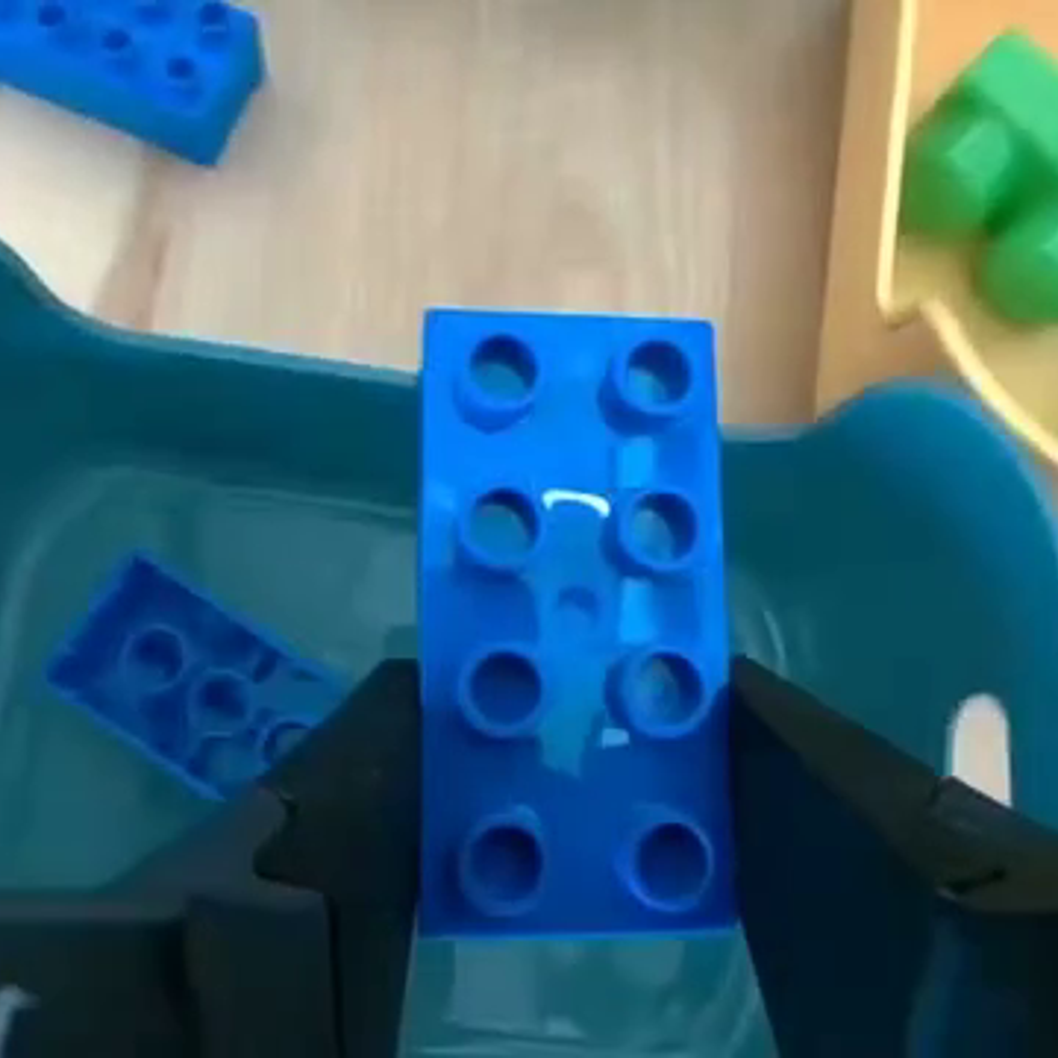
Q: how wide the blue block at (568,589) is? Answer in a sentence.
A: The width of the blue block at (568,589) is 30 mm.
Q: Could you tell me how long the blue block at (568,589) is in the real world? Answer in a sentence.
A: The overall length of the blue block at (568,589) works out to 60 mm.
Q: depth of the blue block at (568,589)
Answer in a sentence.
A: Relative to the camera, the blue block at (568,589) sits at a depth of 93 mm.
